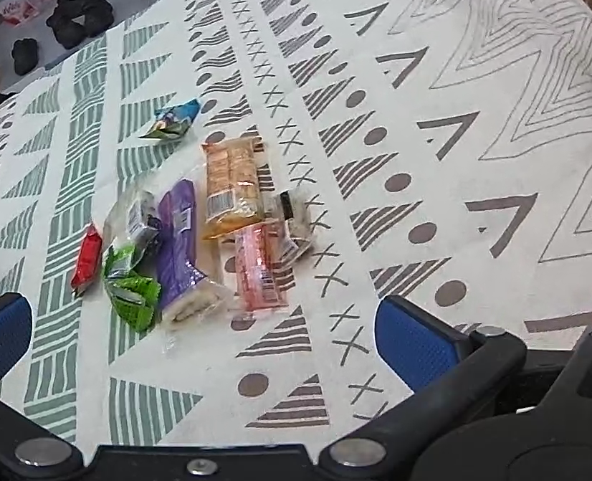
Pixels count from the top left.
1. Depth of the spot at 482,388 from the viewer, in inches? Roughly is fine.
approximately 3 inches
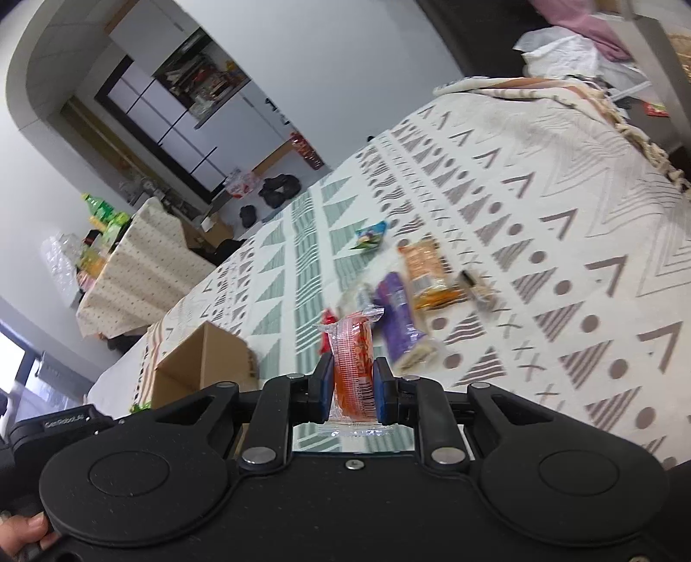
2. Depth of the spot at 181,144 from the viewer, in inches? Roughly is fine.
approximately 109 inches
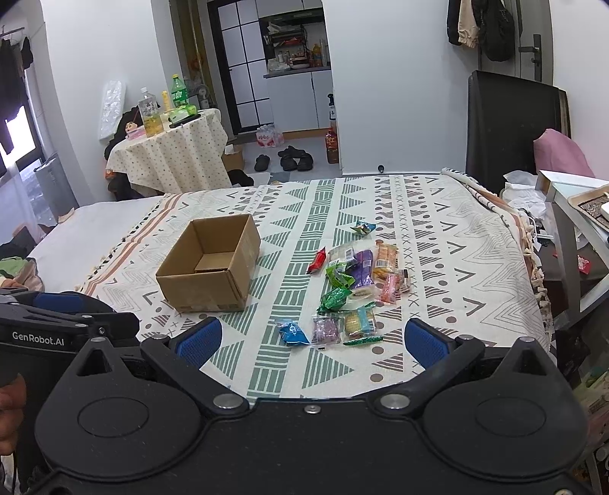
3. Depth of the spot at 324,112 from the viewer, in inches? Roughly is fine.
approximately 106 inches
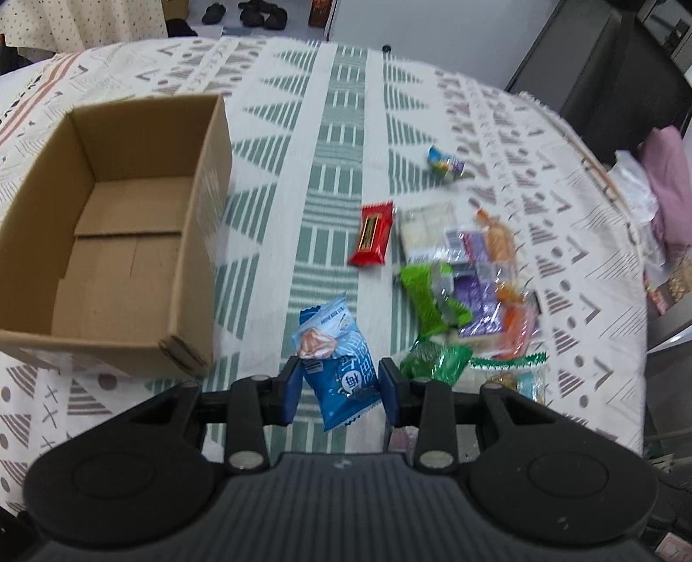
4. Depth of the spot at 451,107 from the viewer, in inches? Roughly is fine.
approximately 17 inches
